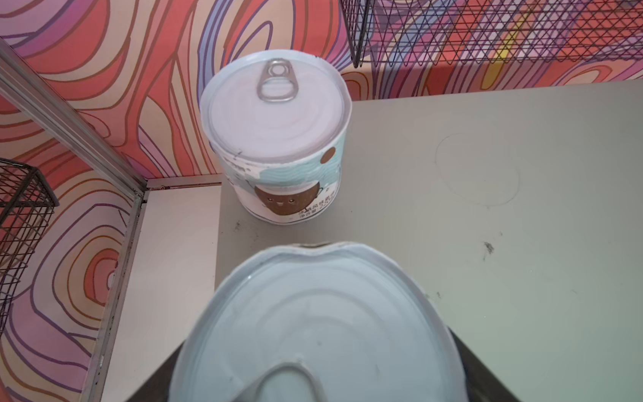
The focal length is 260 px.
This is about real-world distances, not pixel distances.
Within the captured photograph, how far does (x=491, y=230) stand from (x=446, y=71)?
0.38 meters

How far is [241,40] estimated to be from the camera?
0.36m

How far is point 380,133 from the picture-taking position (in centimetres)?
19.9

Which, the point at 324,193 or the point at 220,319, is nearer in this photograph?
the point at 220,319

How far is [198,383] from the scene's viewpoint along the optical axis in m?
0.07

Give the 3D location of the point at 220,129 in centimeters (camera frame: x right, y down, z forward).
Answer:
(-4.7, -3.1, 11.7)

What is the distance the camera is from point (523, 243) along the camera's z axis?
16.5 centimetres

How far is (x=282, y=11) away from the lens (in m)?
0.33

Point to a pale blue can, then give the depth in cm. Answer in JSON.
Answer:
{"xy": [274, 136], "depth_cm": 11.6}

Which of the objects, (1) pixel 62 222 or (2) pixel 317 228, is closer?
(2) pixel 317 228

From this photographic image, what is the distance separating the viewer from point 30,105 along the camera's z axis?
36.4 cm

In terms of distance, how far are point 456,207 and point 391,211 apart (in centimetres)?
4.5

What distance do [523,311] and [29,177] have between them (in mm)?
367

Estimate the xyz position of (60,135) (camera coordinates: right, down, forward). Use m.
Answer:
(-0.437, -0.102, 0.415)

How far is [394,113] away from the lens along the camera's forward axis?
20.8 cm

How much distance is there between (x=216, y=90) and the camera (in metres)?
0.13

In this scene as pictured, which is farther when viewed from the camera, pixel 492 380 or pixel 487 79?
pixel 487 79

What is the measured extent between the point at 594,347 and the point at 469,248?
73 mm
